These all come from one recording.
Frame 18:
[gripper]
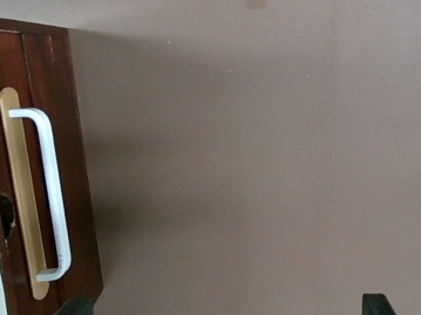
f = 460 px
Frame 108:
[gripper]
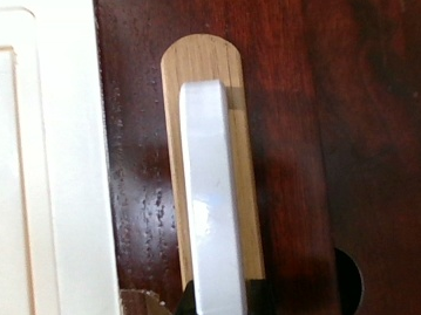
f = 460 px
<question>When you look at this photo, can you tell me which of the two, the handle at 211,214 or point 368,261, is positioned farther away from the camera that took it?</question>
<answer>Point 368,261.</answer>
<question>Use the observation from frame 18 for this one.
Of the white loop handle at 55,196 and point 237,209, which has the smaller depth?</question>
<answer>The white loop handle at 55,196.</answer>
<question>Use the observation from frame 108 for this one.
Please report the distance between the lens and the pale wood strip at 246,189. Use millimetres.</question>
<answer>157 mm.</answer>
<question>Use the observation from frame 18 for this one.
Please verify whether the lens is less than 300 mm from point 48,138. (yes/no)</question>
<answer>No.</answer>
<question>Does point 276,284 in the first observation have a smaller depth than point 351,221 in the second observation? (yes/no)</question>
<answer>No.</answer>
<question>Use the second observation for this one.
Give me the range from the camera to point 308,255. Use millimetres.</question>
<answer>171 mm.</answer>
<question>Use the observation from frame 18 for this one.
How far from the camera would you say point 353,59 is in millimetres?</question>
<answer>539 mm.</answer>
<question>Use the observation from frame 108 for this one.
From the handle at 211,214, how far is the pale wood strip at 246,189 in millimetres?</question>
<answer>22 mm.</answer>
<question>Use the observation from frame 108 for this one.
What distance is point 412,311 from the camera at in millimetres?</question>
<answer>212 mm.</answer>
